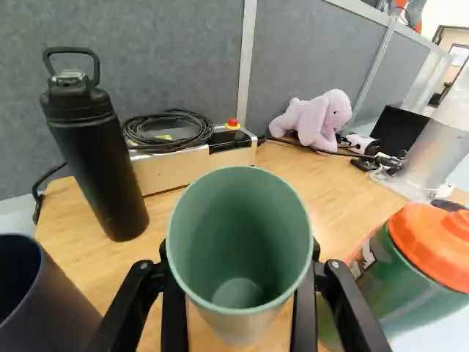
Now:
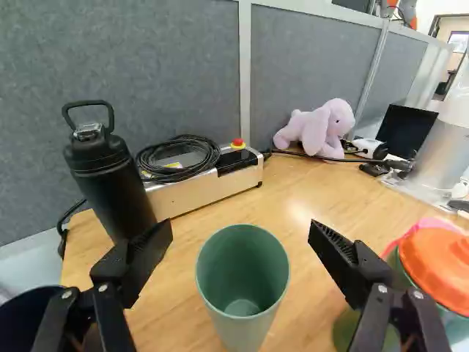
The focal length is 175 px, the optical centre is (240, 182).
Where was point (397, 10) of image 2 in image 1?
[404, 12]
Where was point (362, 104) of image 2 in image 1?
[360, 101]
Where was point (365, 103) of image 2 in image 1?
[363, 101]
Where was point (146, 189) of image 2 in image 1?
[131, 157]
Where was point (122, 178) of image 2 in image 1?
[103, 135]
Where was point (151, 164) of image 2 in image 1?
[139, 134]
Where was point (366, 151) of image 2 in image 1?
[358, 146]
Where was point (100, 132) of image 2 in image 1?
[82, 80]
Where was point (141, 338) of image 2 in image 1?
hidden
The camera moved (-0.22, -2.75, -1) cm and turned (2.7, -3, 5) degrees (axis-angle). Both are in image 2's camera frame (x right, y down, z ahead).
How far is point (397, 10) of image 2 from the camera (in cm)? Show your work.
In image 1: (404, 12)
Lens distortion: too large to triangulate
Depth by eye: about 136.3 cm
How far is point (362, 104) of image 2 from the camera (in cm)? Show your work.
In image 1: (360, 101)
Lens distortion: small
With the camera's turn undone = (360, 101) rotated by (-2.7, 3, -5) degrees = (364, 97)
Parallax in y = 97 - 104 = -7 px, too small to triangulate
Depth by eye: about 105.6 cm
